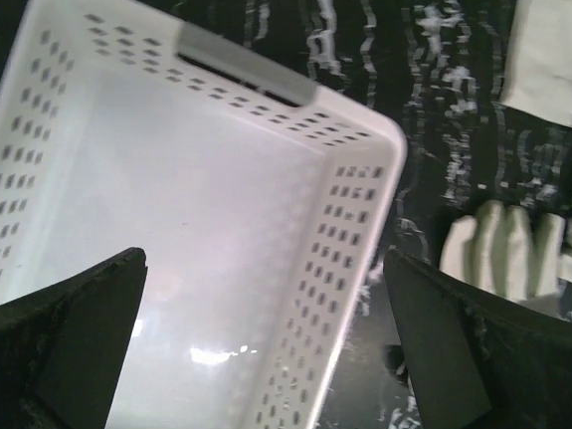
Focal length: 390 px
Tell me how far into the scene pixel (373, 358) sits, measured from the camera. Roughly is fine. 347 mm
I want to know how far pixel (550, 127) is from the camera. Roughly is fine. 388 mm
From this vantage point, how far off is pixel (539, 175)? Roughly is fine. 390 mm
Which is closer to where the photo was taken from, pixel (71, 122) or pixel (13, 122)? pixel (13, 122)
